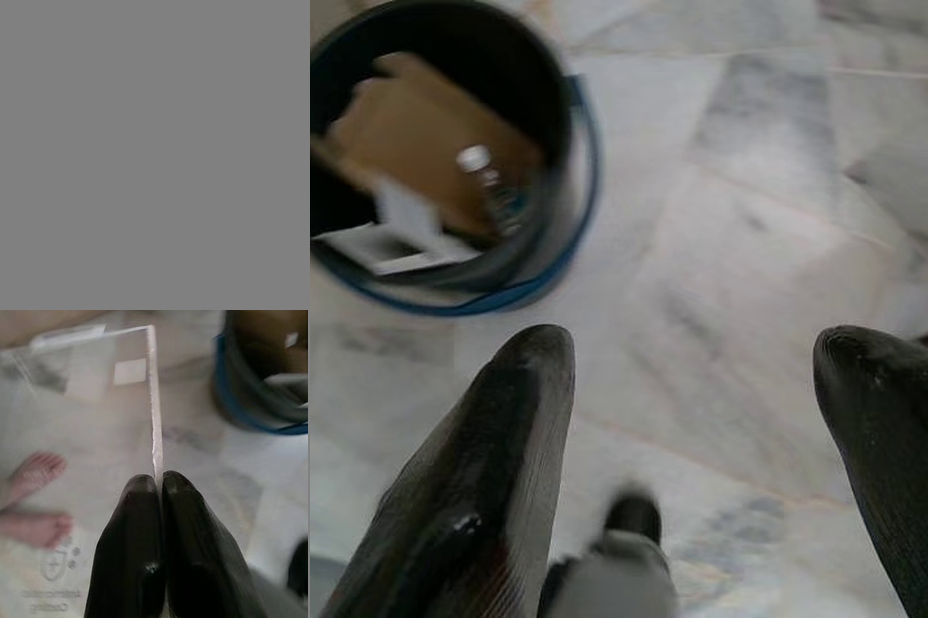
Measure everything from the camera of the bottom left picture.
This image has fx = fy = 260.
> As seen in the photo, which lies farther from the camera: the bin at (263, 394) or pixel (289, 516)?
pixel (289, 516)
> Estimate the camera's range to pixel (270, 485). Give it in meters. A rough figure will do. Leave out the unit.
0.66
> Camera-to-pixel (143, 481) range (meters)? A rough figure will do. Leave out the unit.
0.08
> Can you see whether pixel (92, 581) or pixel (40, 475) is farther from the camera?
pixel (40, 475)
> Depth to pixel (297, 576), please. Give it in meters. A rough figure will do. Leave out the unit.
0.63
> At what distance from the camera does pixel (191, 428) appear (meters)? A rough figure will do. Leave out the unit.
0.68
